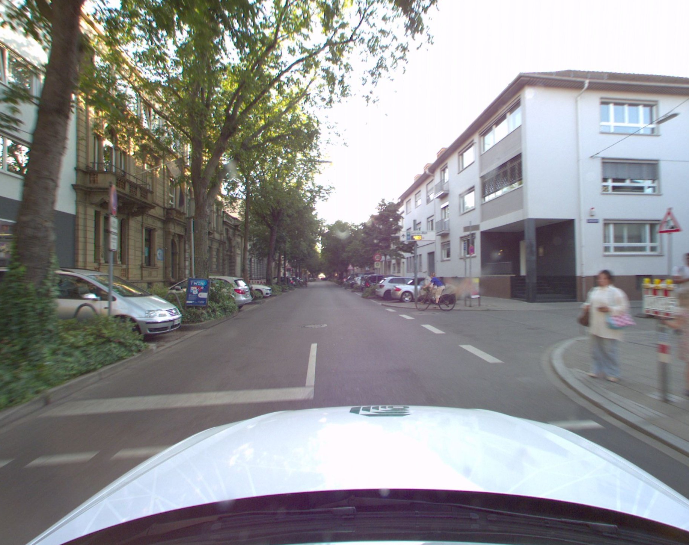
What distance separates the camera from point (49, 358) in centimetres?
556

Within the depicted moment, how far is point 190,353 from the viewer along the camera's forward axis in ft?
25.7

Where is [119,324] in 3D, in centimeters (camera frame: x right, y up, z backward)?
(-423, -98, -740)

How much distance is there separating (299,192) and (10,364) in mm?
16130

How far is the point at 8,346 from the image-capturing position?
5410 mm

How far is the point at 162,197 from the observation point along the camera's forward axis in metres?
24.3

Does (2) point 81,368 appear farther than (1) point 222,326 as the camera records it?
No

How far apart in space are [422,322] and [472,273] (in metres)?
13.8

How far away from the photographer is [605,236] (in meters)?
16.9

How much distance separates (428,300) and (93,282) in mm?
11349

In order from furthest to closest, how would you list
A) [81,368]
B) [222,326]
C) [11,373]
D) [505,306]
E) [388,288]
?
[388,288], [505,306], [222,326], [81,368], [11,373]

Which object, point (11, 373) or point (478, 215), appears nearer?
point (11, 373)

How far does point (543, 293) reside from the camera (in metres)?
18.7

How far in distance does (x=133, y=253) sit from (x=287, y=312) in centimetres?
1018

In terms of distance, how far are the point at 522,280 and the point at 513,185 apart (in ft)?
17.4

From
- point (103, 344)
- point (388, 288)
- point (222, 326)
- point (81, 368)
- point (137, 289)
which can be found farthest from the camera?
point (388, 288)

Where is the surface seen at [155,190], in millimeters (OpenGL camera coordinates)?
(-11336, 4944, -23257)

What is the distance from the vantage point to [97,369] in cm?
615

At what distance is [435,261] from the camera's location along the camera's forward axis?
31.2 m

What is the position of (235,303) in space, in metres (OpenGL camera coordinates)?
(-4.29, -1.22, -15.32)

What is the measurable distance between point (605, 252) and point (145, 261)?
82.9 ft

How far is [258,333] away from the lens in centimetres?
993

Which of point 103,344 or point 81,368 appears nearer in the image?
point 81,368
